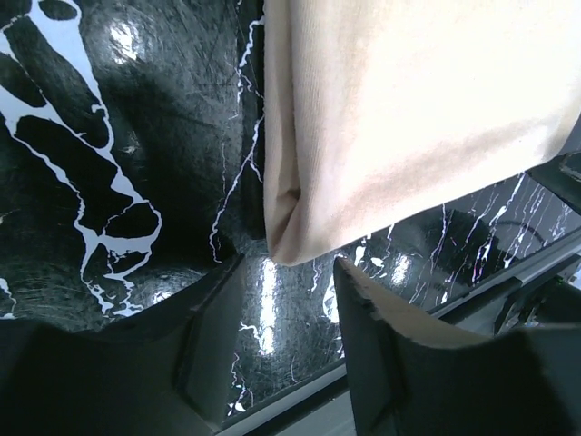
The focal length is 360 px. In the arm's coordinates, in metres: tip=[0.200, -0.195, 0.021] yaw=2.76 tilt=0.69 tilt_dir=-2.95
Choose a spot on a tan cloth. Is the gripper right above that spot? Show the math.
Tan cloth: pixel (406, 104)
Where the gripper would land: (278, 259)
Error right in the image ≈ 0.064 m
Error up in the image ≈ 0.059 m
Image right, in the arm's axes = (cos(yaw), sin(yaw)) = (cos(2.76), sin(2.76)) = (-0.928, 0.372)
Image up, in the arm's axes = (-sin(yaw), cos(yaw)) = (-0.372, -0.928)
Move = error right × image right + error up × image up = 0.064 × (-0.928, 0.372) + 0.059 × (-0.372, -0.928) = (-0.081, -0.031) m
Target = tip + move = (0.200, -0.195) + (-0.081, -0.031) = (0.119, -0.226) m
Distance to move = √((-0.081)² + (-0.031)²) = 0.087 m
Lined up (within 0.02 m)? 0.087 ≥ 0.02, so no
